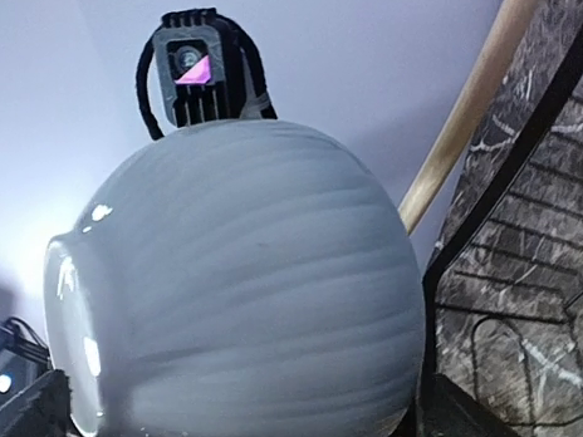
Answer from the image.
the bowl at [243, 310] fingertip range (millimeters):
27
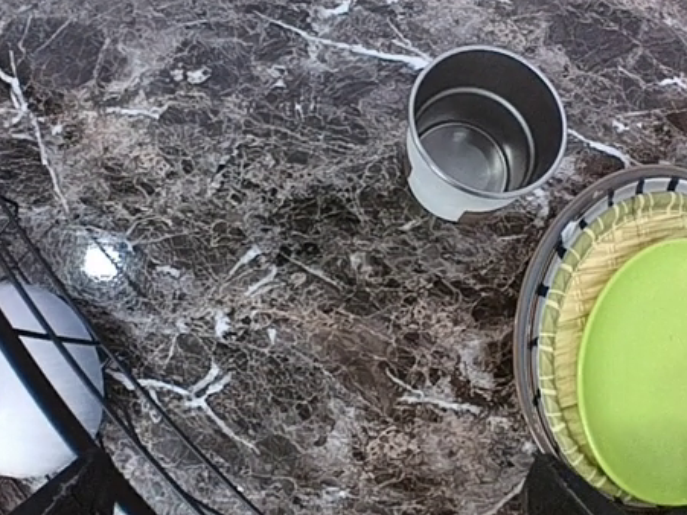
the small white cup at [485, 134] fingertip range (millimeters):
261
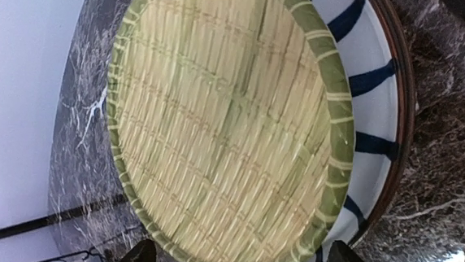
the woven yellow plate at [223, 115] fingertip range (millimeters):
68
